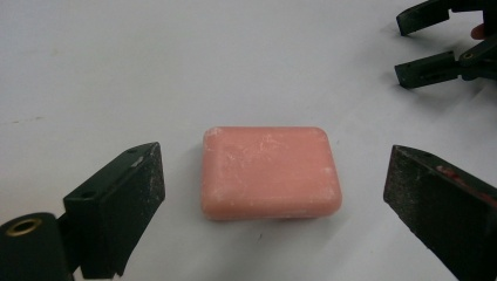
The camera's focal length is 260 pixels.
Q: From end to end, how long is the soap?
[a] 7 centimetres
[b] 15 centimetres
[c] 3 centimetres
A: a
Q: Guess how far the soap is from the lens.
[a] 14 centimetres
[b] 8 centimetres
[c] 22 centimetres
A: a
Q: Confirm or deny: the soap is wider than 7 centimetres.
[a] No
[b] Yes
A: a
